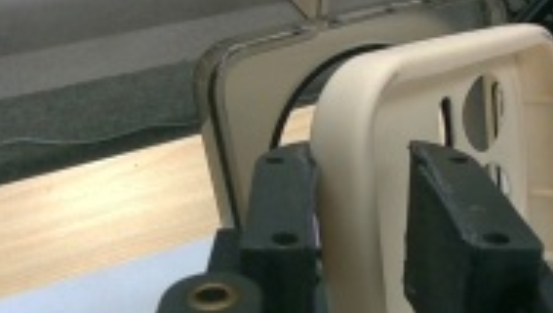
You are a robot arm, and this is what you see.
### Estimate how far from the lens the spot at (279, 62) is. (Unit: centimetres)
11.7 cm

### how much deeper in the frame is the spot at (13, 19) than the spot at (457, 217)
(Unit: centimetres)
173.0 cm

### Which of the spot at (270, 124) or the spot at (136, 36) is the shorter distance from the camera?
The spot at (270, 124)

